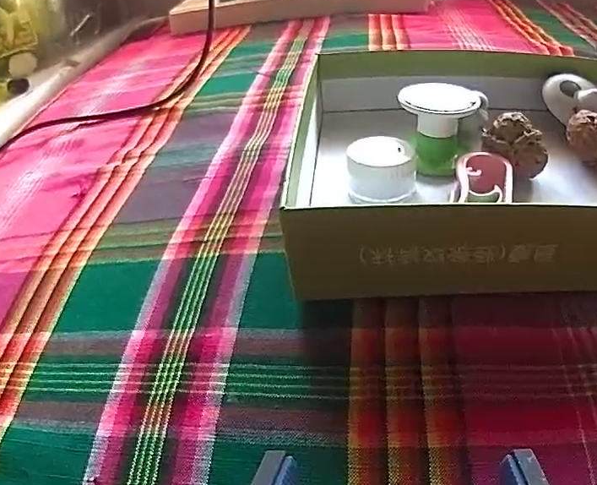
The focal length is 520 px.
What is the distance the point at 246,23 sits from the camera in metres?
0.487

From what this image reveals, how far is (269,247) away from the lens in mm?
195

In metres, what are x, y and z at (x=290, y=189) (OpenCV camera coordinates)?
(-0.003, -0.016, 0.157)

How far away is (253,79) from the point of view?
34.3 cm

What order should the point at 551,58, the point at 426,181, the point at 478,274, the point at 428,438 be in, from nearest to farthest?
the point at 428,438, the point at 478,274, the point at 426,181, the point at 551,58

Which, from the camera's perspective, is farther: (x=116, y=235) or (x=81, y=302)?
(x=116, y=235)

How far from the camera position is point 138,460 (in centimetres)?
13.1

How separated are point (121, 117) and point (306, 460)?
10.80 inches

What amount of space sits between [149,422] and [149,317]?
0.044 metres

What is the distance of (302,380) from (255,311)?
0.111 feet

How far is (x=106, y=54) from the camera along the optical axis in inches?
19.91

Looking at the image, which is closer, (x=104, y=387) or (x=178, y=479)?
(x=178, y=479)

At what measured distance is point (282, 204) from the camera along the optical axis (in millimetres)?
146

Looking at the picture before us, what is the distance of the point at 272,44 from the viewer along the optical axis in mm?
410

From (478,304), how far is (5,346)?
0.570ft

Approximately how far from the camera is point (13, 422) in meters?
0.148

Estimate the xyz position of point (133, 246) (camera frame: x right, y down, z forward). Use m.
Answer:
(-0.069, 0.000, 0.211)

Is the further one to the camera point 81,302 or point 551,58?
point 551,58

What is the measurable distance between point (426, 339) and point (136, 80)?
0.332 m

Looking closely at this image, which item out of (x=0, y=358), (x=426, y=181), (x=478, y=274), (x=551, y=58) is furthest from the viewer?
(x=551, y=58)

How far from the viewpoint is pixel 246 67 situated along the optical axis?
0.366 meters

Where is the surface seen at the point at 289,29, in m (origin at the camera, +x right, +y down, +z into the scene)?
(-0.015, -0.197, 0.454)

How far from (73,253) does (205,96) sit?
153mm
